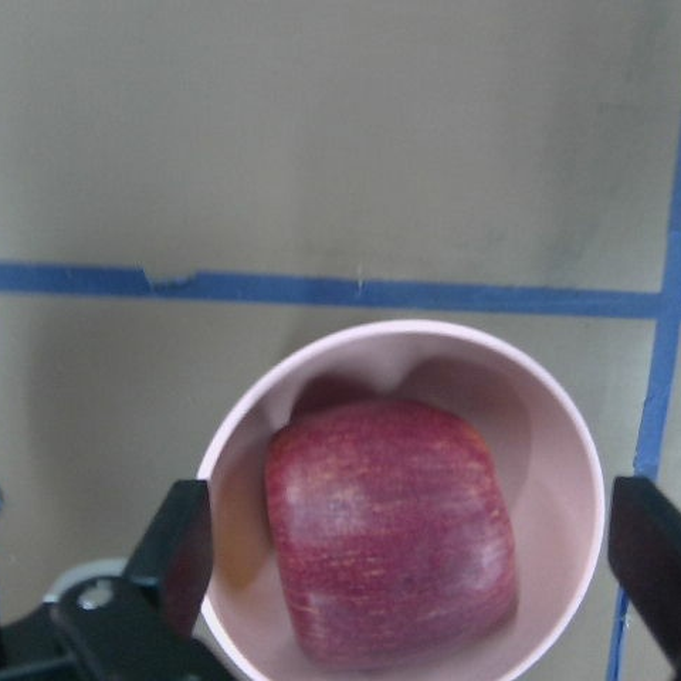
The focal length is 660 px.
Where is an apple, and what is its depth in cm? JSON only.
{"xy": [392, 531], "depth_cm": 17.8}
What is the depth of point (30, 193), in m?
0.209
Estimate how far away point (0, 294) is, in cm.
21.3
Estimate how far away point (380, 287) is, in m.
0.230
